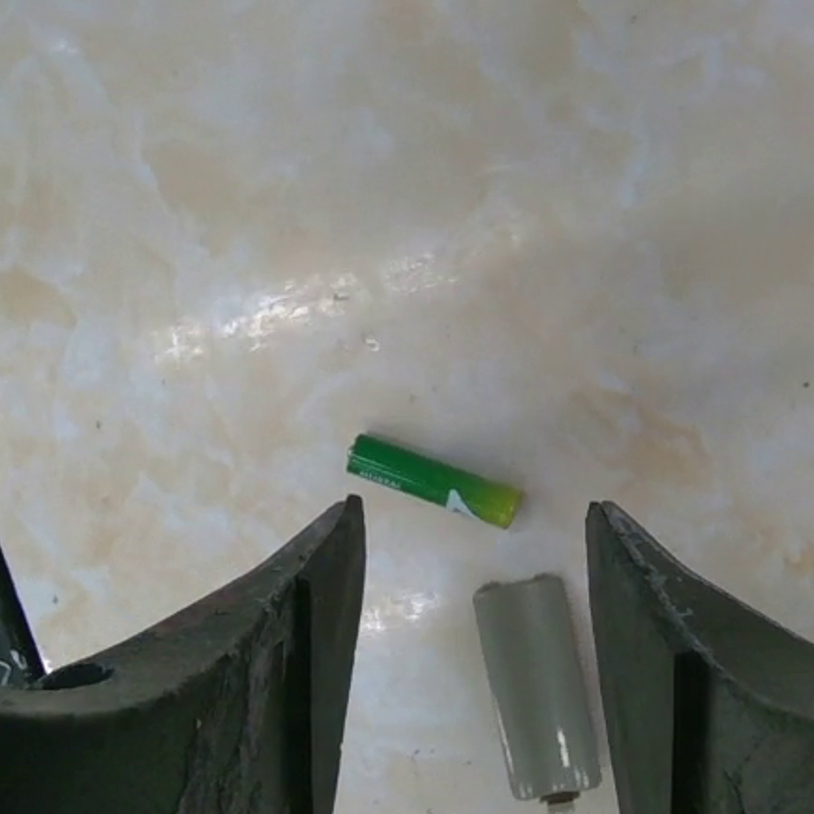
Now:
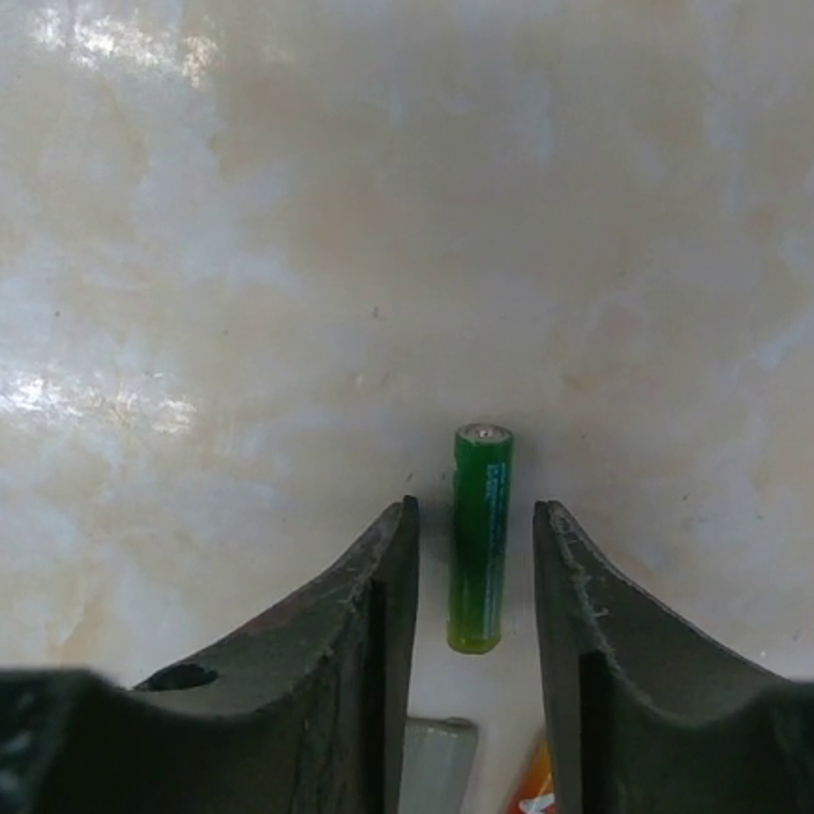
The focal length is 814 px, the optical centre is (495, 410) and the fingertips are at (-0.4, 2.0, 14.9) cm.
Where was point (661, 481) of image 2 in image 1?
[594, 326]
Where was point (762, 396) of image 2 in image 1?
[636, 226]
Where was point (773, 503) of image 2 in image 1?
[699, 303]
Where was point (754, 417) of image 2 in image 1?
[640, 244]
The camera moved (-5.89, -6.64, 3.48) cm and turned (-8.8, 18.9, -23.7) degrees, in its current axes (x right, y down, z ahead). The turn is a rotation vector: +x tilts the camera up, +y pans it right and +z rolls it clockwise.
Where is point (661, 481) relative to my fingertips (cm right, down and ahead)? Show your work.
Same point in image 1: (594, 326)
Lens distortion: small
With the camera's turn undone = (594, 326) rotated by (8.8, -18.9, 23.7) degrees = (382, 191)
Parallax in y = 191 − 481 = -290 px
Pixels from centre = 191 − 410 = -219 px
Depth = (focal length × move down − pixels from centre × move ahead) / parallax = (814 × (-6.64) − (-219) × 3.48) / (-290) = (-5404.96 − (-762.12)) / (-290) = -4642.84 / (-290) = 16.0 cm
Right of the camera = (x − centre x) × depth / focal length = (661 − 495) × 16.0 / 814 = 3.3 cm
Down from the camera = (y − centre y) × depth / focal length = (481 − 410) × 16.0 / 814 = 1.4 cm
From the fingertips = (right, down, depth) − fingertips = (3.3, 1.4, 16.0) − (-0.4, 2.0, 14.9) = (3.7, -0.6, 1.1) cm
Between the fingers? maybe
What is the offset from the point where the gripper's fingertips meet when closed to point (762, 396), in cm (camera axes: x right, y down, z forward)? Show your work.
Same point in image 1: (636, 226)
Lens distortion: small
With the camera's turn undone = (636, 226) rotated by (8.8, -18.9, 23.7) degrees = (463, 116)
Parallax in x = 463 − 762 = -299 px
Pixels from centre = 463 − 495 = -32 px
Depth = (focal length × move right − pixels from centre × move ahead) / parallax = (814 × (-5.89) − (-32) × 3.48) / (-299) = (-4794.46 − (-111.36)) / (-299) = -4683.1 / (-299) = 15.7 cm
Right of the camera = (x − centre x) × depth / focal length = (762 − 495) × 15.7 / 814 = 5.1 cm
Down from the camera = (y − centre y) × depth / focal length = (396 − 410) × 15.7 / 814 = -0.3 cm
From the fingertips = (right, down, depth) − fingertips = (5.1, -0.3, 15.7) − (-0.4, 2.0, 14.9) = (5.5, -2.3, 0.8) cm
Between the fingers? no
